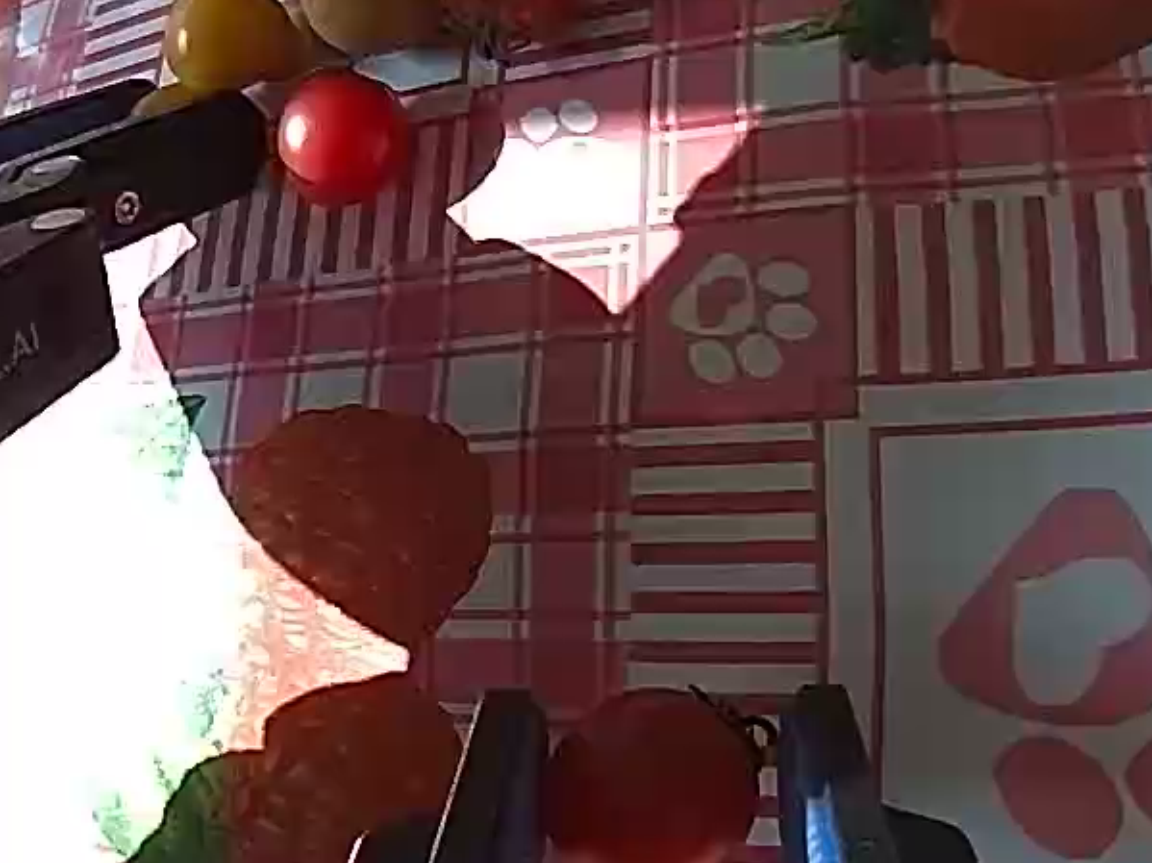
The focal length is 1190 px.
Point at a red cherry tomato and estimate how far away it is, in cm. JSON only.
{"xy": [349, 135], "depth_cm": 17.2}
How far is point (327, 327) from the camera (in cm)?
18.1
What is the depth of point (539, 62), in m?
0.179
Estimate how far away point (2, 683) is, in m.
0.190
